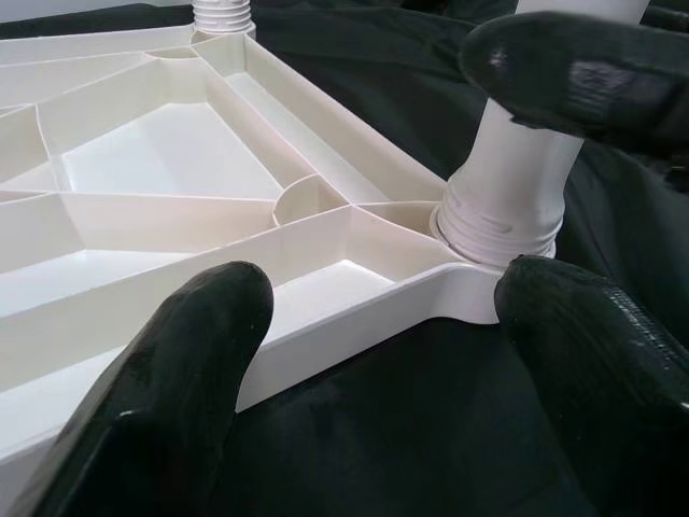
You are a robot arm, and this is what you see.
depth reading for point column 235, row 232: 19.7 centimeters
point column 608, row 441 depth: 6.5 centimeters
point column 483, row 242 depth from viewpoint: 17.2 centimeters
